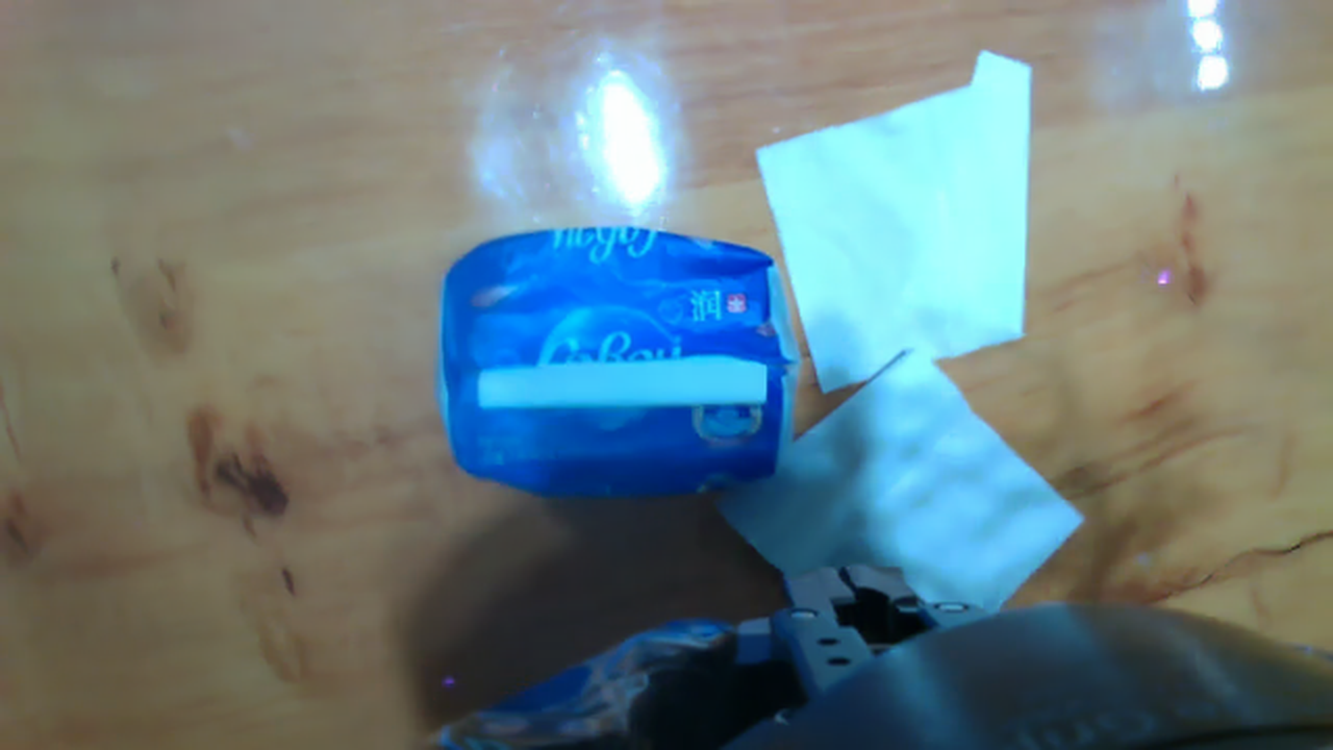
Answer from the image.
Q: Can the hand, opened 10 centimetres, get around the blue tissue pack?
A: no
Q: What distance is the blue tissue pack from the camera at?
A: 39.1 centimetres
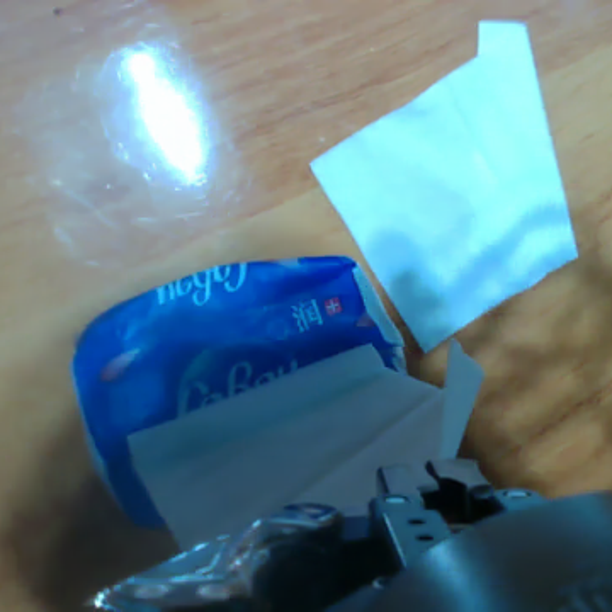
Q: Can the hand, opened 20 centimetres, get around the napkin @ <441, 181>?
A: yes
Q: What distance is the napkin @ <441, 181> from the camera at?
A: 39.5 centimetres
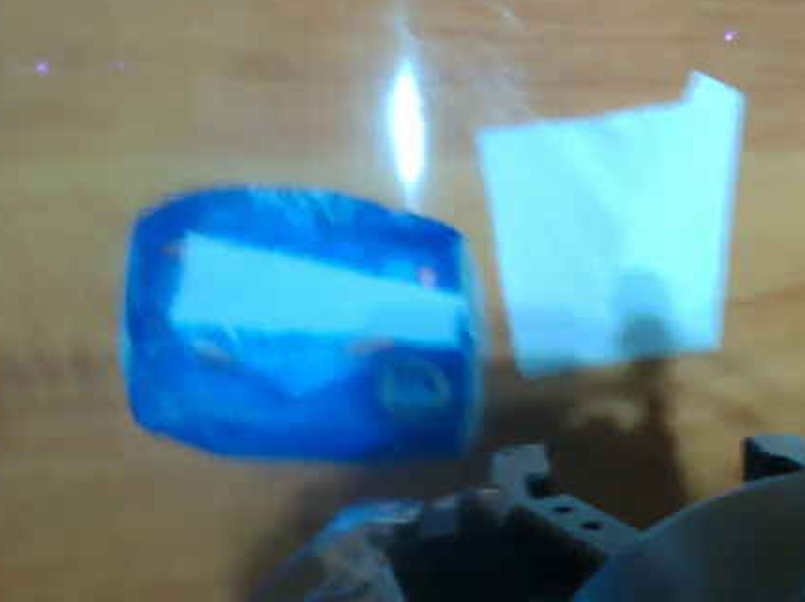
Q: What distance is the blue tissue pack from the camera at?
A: 35.6 centimetres
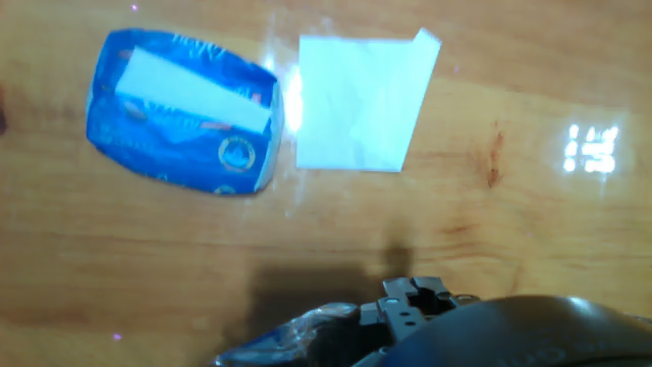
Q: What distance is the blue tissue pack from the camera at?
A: 36.7 centimetres
